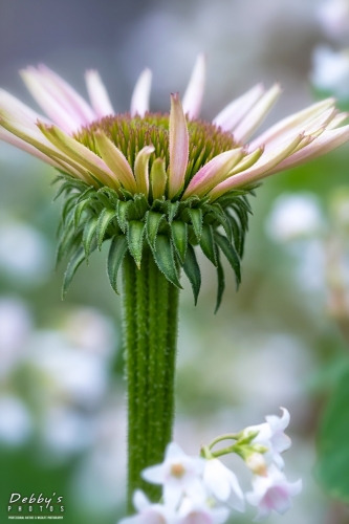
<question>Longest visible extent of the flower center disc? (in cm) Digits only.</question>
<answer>2.6</answer>
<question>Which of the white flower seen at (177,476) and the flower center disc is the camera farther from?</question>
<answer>flower center disc</answer>
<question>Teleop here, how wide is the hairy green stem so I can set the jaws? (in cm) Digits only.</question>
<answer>0.7</answer>
